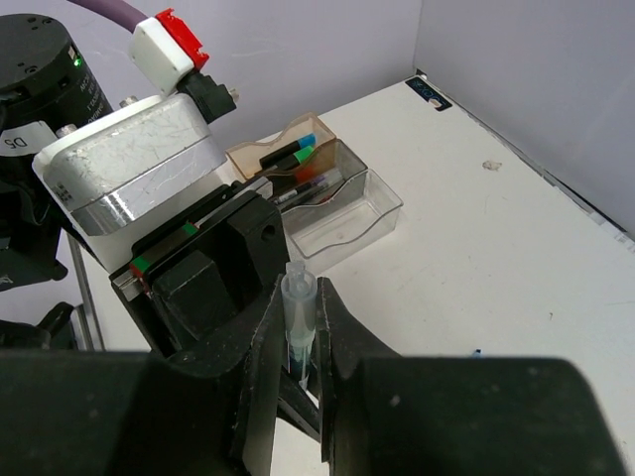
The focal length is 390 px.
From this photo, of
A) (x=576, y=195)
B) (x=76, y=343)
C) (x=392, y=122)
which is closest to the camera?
(x=76, y=343)

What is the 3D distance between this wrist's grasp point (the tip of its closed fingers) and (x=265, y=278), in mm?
28

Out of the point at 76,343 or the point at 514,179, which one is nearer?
the point at 76,343

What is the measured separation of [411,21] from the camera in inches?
28.98

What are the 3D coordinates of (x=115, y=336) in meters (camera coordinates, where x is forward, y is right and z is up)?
(0.519, -0.272, -0.125)

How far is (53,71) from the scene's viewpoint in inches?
5.79

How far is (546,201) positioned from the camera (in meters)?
0.601

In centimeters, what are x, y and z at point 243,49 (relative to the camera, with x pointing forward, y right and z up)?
(61.4, -11.8, 31.0)

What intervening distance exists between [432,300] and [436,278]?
36 mm

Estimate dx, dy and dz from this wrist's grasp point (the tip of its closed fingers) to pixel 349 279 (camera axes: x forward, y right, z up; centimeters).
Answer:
(39.7, 5.1, -3.3)

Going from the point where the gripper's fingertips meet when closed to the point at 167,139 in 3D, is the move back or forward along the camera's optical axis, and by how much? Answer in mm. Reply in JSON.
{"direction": "back", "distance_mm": 41}

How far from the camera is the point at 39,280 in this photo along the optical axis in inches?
8.67

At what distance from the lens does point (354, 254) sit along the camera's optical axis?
567 mm

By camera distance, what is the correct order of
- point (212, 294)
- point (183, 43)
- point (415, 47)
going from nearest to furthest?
point (183, 43) → point (212, 294) → point (415, 47)

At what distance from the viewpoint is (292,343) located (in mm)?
146

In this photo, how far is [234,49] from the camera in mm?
606

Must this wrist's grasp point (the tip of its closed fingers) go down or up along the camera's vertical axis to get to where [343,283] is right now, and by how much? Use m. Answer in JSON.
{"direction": "down", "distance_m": 0.038}

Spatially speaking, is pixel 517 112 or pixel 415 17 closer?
pixel 517 112

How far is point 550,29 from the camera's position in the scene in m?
0.540

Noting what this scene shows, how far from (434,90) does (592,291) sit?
1.511 ft

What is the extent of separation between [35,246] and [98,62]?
0.428 meters

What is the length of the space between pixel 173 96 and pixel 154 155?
19 millimetres

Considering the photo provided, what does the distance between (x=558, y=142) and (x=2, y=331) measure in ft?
2.539

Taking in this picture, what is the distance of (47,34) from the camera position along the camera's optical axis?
0.153 m

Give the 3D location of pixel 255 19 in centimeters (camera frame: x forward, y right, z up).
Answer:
(58.8, -9.5, 34.3)

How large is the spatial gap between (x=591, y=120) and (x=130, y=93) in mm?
676
